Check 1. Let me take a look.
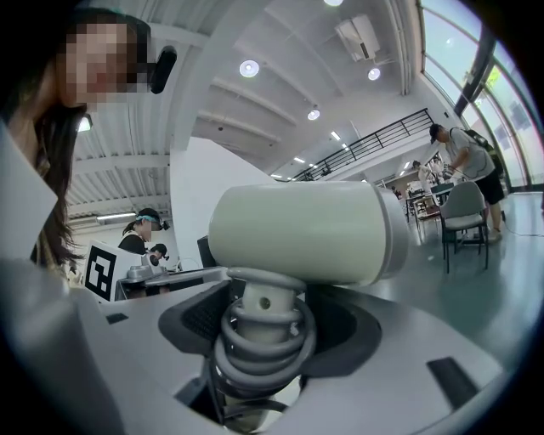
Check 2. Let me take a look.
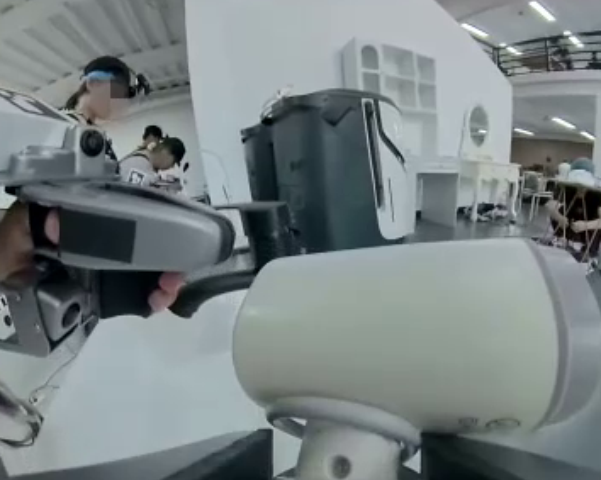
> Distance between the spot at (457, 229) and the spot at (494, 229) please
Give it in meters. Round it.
0.4 m.
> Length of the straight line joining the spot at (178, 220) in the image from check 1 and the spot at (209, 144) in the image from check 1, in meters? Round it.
2.2 m.
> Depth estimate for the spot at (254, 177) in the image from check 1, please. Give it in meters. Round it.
3.1 m.
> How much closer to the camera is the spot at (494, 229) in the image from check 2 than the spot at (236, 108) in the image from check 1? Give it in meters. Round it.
1.6 m.
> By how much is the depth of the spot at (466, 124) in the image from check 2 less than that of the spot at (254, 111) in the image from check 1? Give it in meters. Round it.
1.5 m.
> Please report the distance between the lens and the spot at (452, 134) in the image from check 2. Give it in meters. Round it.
2.7 m.
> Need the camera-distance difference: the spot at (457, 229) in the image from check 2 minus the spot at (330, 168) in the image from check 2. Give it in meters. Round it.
1.1 m.
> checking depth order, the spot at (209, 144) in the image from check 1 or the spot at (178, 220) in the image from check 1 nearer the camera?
The spot at (178, 220) in the image from check 1.
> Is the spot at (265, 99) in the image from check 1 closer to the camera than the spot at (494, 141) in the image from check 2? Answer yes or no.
No.
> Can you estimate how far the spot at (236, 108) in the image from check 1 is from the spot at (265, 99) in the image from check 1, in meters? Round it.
1.2 m.
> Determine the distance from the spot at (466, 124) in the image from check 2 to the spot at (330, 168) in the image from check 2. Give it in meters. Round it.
2.6 m.
